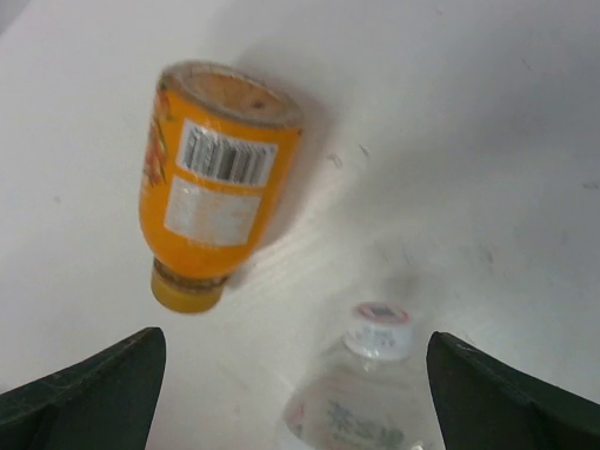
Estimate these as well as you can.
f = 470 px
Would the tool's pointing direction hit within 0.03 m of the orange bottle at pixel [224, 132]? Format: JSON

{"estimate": false}

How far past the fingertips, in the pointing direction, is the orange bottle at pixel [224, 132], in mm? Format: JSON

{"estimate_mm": 71}

